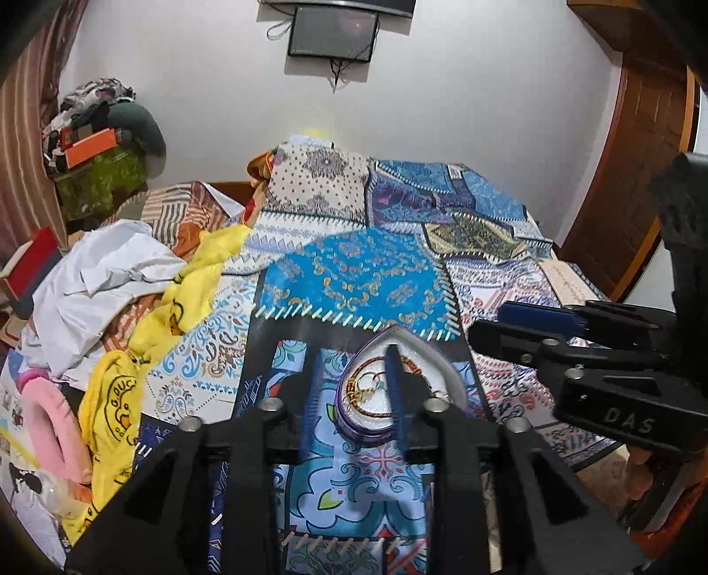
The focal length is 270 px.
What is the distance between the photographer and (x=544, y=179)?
4.926 ft

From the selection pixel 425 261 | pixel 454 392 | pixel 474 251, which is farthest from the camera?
pixel 474 251

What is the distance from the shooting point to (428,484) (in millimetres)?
151

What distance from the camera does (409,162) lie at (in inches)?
32.39

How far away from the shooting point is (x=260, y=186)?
64.0cm

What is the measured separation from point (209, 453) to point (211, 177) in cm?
161.7

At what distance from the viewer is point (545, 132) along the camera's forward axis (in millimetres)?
1262

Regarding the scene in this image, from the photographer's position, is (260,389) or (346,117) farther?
(346,117)

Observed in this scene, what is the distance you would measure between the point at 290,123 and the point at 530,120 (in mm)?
1456

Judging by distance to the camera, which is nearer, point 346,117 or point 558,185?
point 346,117

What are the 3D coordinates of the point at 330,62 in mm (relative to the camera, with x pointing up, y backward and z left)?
(1091, -998, 121)

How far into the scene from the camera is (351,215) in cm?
54.2

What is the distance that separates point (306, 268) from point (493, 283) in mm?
250

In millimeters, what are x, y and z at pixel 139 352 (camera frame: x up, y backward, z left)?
(-112, -336, 357)

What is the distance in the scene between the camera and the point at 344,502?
0.140 m

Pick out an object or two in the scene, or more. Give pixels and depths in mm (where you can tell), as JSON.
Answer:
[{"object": "bedspread", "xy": [354, 274], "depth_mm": 317}, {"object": "tray", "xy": [428, 373]}, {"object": "bracelets", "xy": [354, 385]}]

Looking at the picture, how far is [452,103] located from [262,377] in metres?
1.568

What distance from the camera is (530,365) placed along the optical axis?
0.094m
